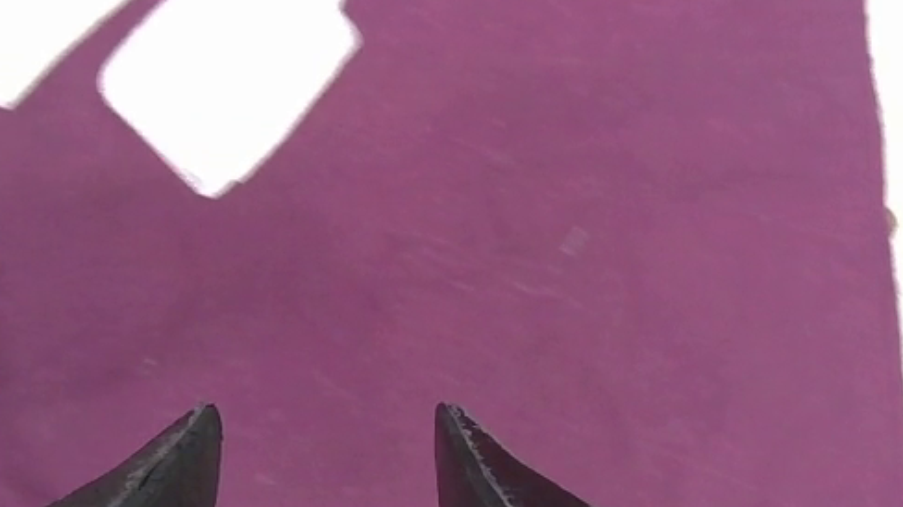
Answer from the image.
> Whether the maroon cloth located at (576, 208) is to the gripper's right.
Yes.
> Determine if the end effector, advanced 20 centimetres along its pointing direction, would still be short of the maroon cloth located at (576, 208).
No.
